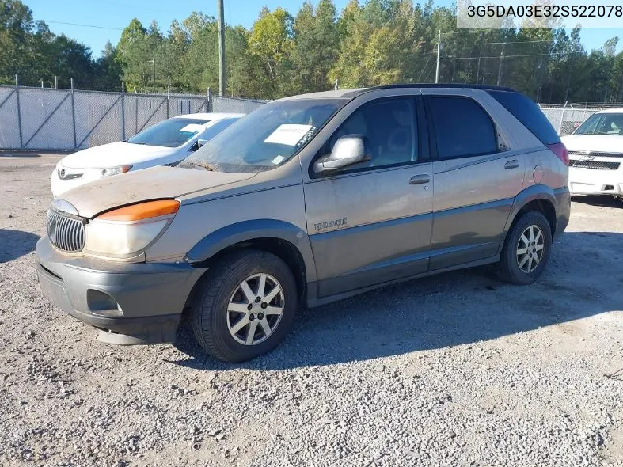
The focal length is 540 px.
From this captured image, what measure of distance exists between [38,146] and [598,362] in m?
21.2

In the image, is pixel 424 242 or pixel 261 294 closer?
pixel 261 294

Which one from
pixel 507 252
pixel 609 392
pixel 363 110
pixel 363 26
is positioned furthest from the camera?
pixel 363 26

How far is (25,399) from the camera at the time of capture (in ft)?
10.4

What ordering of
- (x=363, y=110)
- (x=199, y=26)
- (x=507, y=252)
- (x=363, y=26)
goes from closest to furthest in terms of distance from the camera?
(x=363, y=110) < (x=507, y=252) < (x=363, y=26) < (x=199, y=26)

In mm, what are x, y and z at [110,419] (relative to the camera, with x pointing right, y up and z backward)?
(-1124, -1038, -2999)

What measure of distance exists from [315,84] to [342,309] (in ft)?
204

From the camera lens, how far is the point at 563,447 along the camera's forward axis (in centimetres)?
281

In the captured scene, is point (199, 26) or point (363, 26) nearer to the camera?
point (363, 26)

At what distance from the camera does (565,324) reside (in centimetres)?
447

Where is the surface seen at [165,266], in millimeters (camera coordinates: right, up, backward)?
(-896, -201, -3291)

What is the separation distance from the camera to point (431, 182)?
176 inches

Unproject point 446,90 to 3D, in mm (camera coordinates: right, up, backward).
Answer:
(1208, 1283, -4863)

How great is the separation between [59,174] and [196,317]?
567 cm

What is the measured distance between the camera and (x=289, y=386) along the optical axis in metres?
3.40

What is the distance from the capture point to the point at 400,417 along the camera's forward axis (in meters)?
3.06

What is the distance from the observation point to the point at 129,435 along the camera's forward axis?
285 centimetres

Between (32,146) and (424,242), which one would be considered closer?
(424,242)

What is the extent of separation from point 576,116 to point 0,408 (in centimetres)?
3249

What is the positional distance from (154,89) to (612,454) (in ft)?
243

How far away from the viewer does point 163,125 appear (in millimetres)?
9661

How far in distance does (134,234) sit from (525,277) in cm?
389

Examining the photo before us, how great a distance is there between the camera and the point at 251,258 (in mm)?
3580
